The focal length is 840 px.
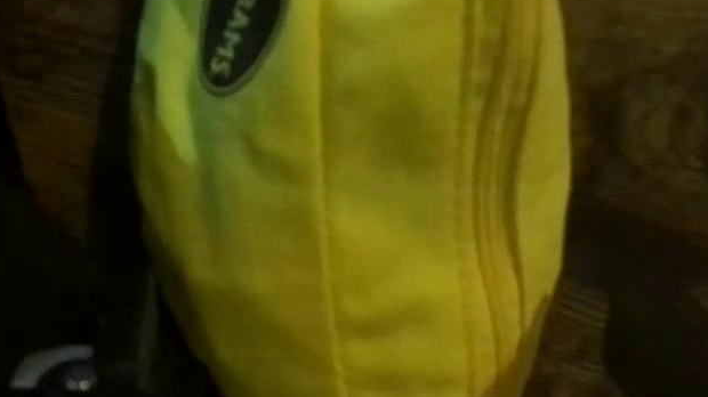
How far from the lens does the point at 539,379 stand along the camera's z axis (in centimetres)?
23.1

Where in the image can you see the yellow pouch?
(385, 219)

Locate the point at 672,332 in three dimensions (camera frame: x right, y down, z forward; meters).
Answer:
(0.051, 0.022, 0.146)

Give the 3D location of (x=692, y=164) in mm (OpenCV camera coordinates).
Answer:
(82, -8, 221)

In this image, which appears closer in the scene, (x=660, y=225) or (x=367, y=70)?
(x=367, y=70)

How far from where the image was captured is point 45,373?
4.36 inches

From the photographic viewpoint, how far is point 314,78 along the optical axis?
0.138m

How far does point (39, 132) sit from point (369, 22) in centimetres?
9.6

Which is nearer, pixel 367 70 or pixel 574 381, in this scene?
pixel 367 70

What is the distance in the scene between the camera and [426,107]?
0.463 feet

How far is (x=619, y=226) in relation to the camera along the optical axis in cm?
22.3

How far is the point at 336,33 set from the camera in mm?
137

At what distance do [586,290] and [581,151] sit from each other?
0.121 feet

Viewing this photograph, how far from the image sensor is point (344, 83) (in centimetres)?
13.9

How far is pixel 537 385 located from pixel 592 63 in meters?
0.085

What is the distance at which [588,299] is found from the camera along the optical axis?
226mm

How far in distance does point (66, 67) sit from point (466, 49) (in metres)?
0.099
